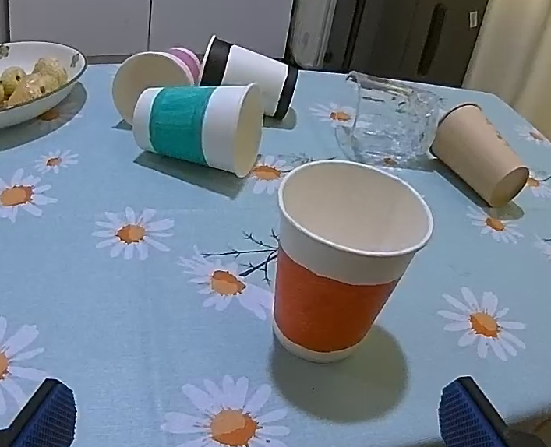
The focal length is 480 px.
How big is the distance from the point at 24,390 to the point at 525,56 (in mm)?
1355

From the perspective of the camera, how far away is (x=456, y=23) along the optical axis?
4.058 feet

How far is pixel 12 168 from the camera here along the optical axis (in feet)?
1.166

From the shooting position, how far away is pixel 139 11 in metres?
1.489

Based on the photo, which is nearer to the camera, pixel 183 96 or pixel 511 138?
pixel 183 96

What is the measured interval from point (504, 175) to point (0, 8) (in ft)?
5.237

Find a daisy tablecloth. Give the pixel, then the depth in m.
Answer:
[70,294], 0.265 m

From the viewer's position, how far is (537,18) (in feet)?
3.538

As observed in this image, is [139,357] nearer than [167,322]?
Yes

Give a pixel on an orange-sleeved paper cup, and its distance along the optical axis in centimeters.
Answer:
[344, 263], 20.3 centimeters

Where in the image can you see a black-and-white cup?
[249, 75]

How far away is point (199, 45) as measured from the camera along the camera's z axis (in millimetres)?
1631

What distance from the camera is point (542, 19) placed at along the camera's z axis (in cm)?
106.3

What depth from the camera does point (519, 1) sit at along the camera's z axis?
3.678 ft

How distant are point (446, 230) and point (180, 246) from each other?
0.214 meters

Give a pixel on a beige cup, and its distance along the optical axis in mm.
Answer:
[481, 154], 410 mm

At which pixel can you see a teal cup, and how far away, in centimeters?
(199,125), 35.1 centimeters

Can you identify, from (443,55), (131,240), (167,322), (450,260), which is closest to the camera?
(167,322)

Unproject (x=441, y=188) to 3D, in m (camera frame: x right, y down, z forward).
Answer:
(0.156, -0.035, 0.434)

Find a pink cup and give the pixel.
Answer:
[153,75]

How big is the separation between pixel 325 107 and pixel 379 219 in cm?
30.6

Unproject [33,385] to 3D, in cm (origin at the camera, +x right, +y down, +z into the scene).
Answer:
(-12.3, 8.1, 21.3)

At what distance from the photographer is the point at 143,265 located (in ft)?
0.965
